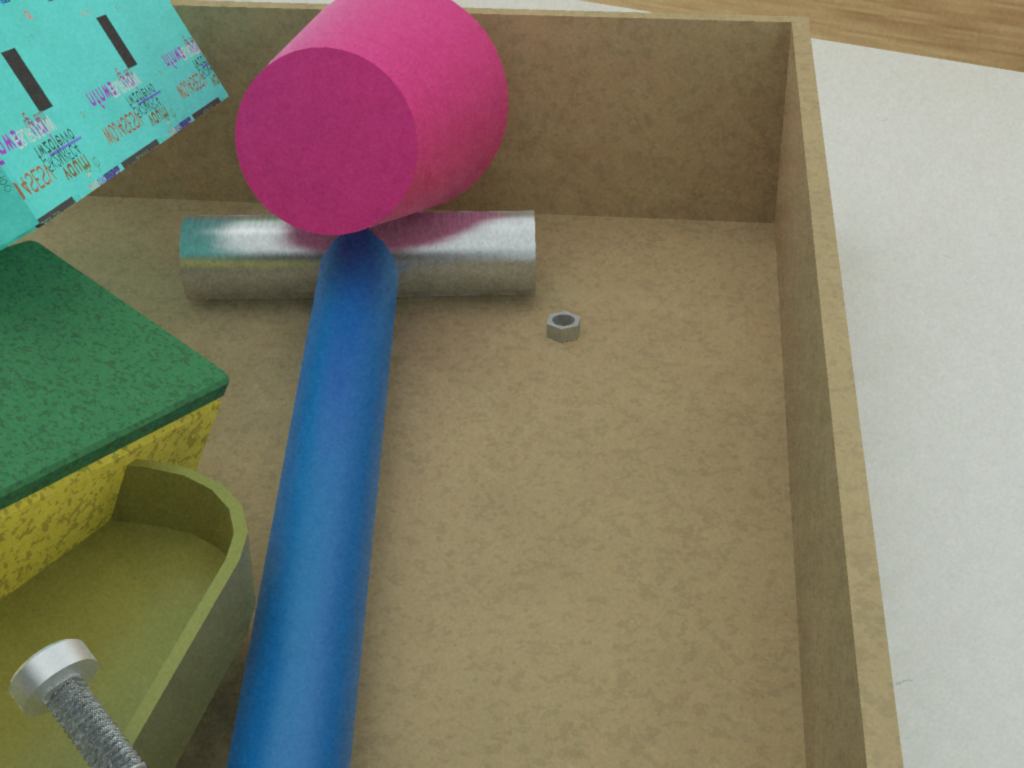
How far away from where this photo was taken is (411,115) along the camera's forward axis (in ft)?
1.445

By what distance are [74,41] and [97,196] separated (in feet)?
0.517

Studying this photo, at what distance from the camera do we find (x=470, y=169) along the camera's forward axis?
50.7cm

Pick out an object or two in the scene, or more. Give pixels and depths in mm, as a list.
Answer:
- cup (372, 115): 442 mm
- hammer (334, 442): 400 mm

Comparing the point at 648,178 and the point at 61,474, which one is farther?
the point at 648,178

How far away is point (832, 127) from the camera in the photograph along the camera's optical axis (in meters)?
0.630

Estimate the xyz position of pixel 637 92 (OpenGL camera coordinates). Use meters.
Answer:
(0.042, 0.097, -0.534)

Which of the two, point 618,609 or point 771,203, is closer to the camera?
point 618,609

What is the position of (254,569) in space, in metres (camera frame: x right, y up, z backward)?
(-0.064, -0.046, -0.399)

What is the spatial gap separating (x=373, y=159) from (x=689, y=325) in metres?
0.115

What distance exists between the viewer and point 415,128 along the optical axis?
0.441 m

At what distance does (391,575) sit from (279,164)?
4.99 inches

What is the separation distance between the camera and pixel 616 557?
401mm

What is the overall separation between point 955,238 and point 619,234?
115mm

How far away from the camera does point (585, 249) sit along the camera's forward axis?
1.771 ft

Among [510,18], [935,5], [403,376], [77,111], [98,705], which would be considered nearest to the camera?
[98,705]

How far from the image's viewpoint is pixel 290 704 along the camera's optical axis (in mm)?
322

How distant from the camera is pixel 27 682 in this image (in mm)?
279
